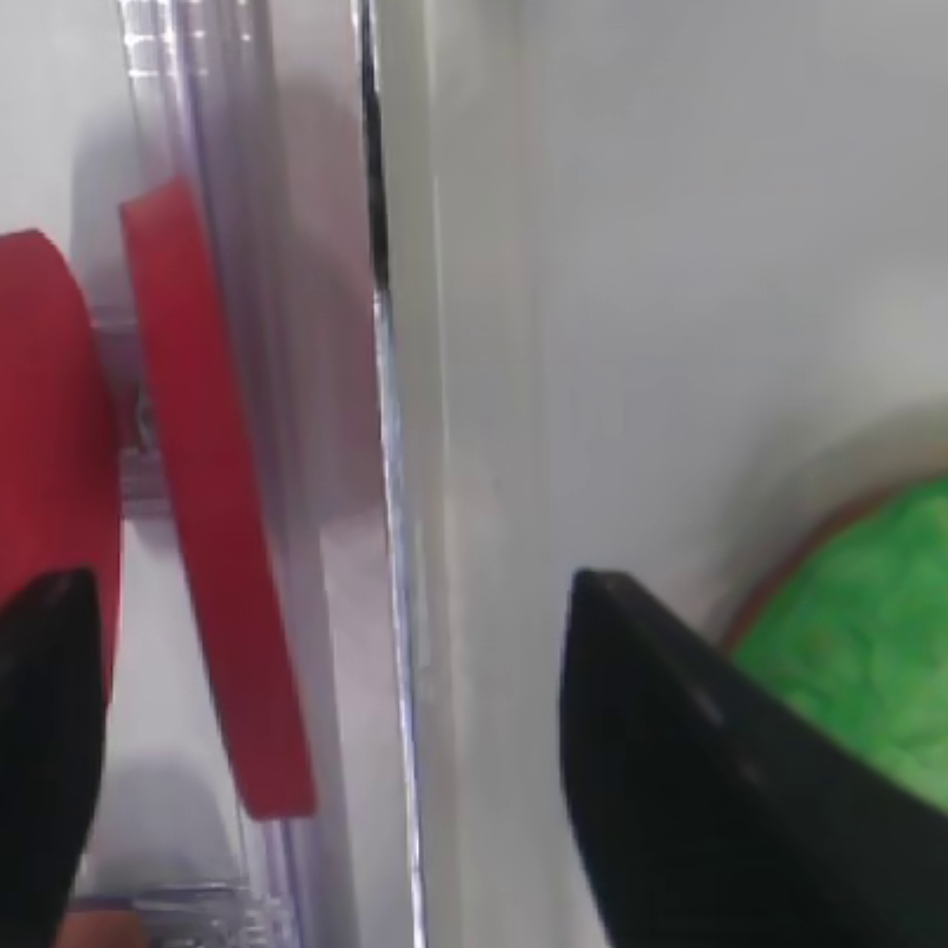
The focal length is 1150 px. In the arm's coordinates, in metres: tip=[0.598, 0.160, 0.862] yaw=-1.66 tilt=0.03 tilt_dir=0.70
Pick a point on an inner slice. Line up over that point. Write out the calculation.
Inner slice: pixel (219, 521)
Spot straight below the gripper: (338, 357)
Gap right in the image ≈ -0.011 m
Gap up in the image ≈ 0.013 m (as if seen from straight overhead; perspective puts the point's pixel below the landing spot)
Image right, in the arm's axes = (cos(yaw), sin(yaw)) = (cos(-1.66), sin(-1.66)) = (-0.089, -0.996)
Image up, in the arm's axes = (-sin(yaw), cos(yaw)) = (0.996, -0.089)
Move = gap right × image right + gap up × image up = -0.011 × (-0.089, -0.996) + 0.013 × (0.996, -0.089) = (0.014, 0.010) m
Goal = tip + move = (0.598, 0.160) + (0.014, 0.010) = (0.612, 0.170) m
Length of the move = √(0.014² + 0.010²) = 0.017 m
Lined up before the move (within 0.02 m)? 0.017 < 0.02, so yes
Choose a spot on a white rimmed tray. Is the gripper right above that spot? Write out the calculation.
White rimmed tray: pixel (561, 191)
Spot straight below the gripper: (338, 357)
Gap right in the image ≈ 0.036 m
Gap up in the image ≈ 0.028 m
Image right, in the arm's axes = (cos(yaw), sin(yaw)) = (cos(-1.66), sin(-1.66)) = (-0.089, -0.996)
Image up, in the arm's axes = (-sin(yaw), cos(yaw)) = (0.996, -0.089)
Move = gap right × image right + gap up × image up = 0.036 × (-0.089, -0.996) + 0.028 × (0.996, -0.089) = (0.025, -0.038) m
Goal = tip + move = (0.598, 0.160) + (0.025, -0.038) = (0.623, 0.122) m
Length of the move = √(0.025² + (-0.038)²) = 0.045 m
Lined up (within 0.02 m)? 0.045 ≥ 0.02, so no
